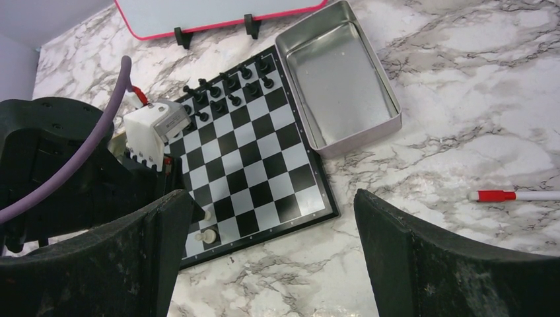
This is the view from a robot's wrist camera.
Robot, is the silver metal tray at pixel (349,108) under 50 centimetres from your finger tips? yes
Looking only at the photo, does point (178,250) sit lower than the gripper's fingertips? Yes.
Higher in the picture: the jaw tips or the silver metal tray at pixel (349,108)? The silver metal tray at pixel (349,108) is higher in the picture.
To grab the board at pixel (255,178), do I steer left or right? Left, judging by the image.
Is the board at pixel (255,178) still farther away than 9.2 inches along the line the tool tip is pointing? no
